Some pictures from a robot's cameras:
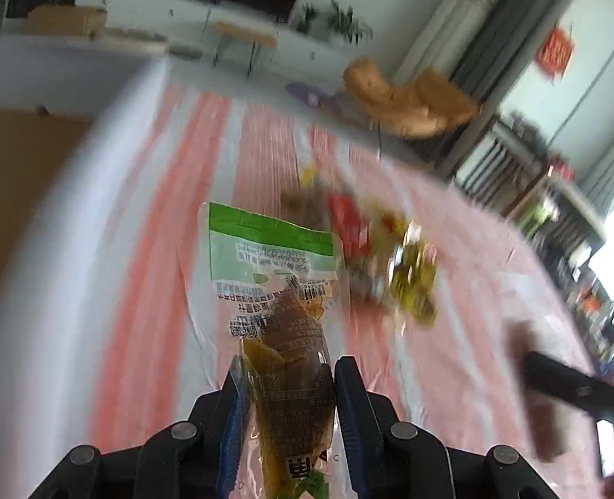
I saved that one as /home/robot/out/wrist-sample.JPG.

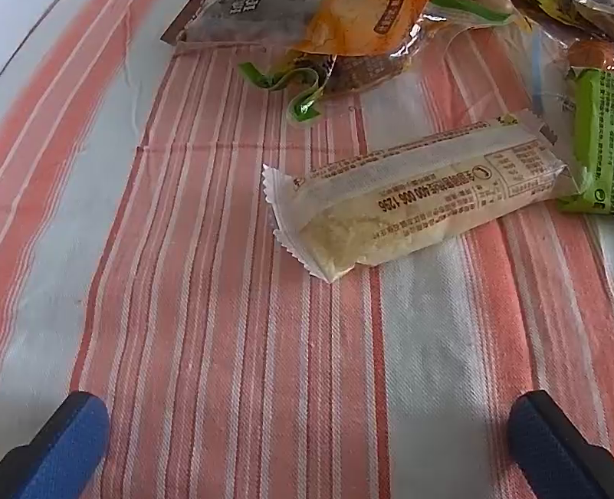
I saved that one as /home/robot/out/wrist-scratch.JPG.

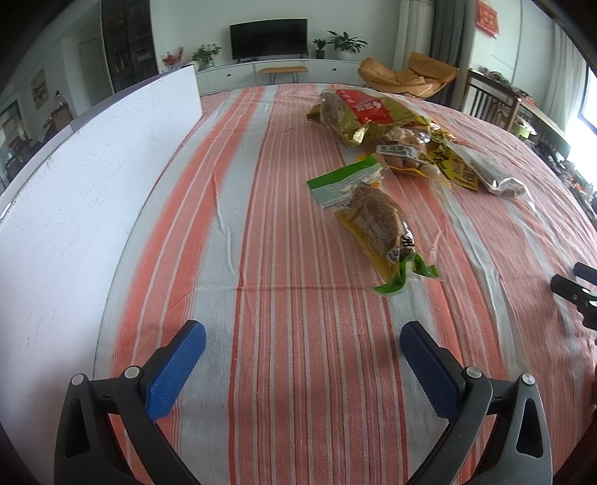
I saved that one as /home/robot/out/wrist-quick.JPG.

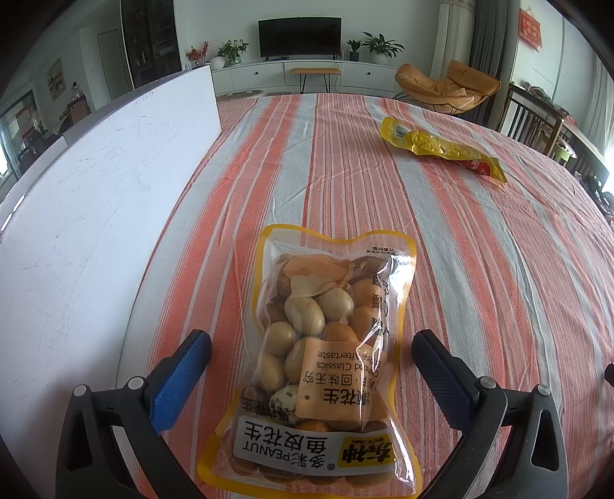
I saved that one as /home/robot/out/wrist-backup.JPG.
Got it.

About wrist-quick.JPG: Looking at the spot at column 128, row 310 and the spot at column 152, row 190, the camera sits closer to the spot at column 128, row 310.
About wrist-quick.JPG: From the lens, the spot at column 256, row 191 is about 17.9 cm away.
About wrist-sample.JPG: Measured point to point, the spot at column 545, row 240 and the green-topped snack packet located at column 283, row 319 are 117.8 cm apart.
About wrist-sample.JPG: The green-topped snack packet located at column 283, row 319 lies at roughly 12.6 cm from the camera.
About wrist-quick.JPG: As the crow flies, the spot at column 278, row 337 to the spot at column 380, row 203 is 9.9 cm.
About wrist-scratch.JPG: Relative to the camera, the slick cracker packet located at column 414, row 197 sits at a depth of 13.2 cm.
